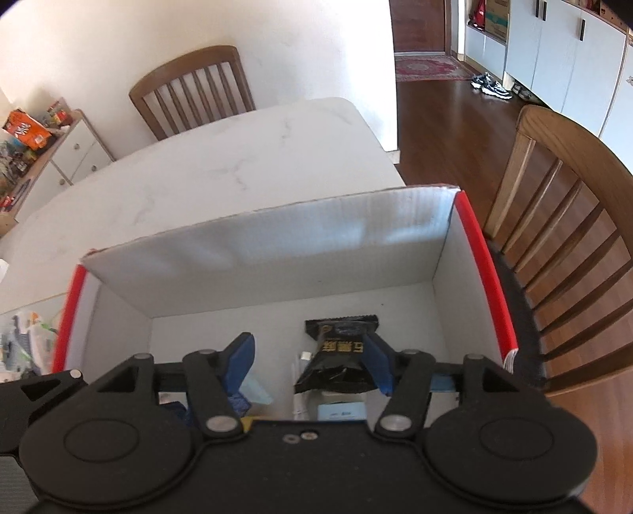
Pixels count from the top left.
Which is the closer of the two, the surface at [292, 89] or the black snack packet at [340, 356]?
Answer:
That's the black snack packet at [340, 356].
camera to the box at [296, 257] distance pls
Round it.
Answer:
20 cm from the camera.
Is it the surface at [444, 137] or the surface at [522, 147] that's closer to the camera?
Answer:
The surface at [522, 147] is in front.
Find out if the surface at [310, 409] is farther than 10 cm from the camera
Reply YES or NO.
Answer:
YES.
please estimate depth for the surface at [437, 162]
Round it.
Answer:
The camera is 132 cm from the surface at [437, 162].
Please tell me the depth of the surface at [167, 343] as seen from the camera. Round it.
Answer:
About 25 cm from the camera.
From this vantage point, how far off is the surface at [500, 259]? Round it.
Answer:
Around 55 cm.
